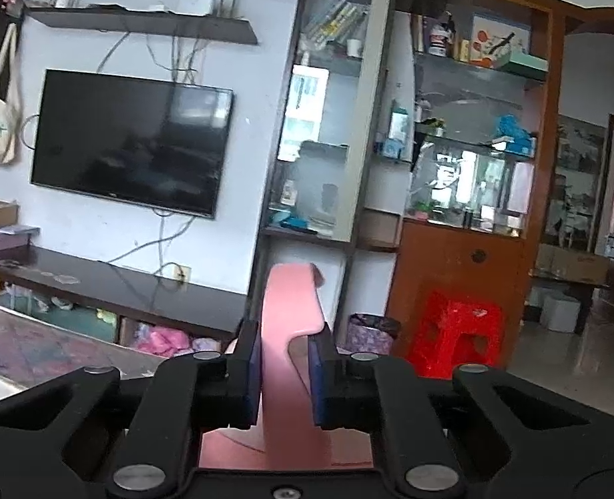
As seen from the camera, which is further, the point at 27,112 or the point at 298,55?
the point at 27,112

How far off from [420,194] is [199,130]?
3.889 ft

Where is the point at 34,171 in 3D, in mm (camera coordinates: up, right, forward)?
(407, -1484, 2412)

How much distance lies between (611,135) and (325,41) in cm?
364.0

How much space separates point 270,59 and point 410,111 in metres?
0.743

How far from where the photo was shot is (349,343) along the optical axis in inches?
88.18

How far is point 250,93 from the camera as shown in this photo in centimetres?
238.7

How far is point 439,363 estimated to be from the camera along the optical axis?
211.3 centimetres

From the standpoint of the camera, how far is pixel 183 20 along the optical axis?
2148 millimetres

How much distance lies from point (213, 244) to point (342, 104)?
0.951 metres

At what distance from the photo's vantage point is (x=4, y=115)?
7.530 ft

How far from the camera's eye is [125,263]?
8.304 feet

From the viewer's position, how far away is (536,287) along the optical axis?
4.201 metres

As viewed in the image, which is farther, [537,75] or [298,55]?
[537,75]

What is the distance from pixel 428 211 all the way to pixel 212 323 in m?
1.296

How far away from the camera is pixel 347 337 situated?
2.270m

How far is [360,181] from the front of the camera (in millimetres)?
2035

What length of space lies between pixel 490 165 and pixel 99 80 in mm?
2158

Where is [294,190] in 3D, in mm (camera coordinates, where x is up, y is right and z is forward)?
(252, -52, 2125)

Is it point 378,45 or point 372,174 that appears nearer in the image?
point 378,45

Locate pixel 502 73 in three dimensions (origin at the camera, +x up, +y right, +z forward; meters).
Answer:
(0.970, 1.112, 2.531)
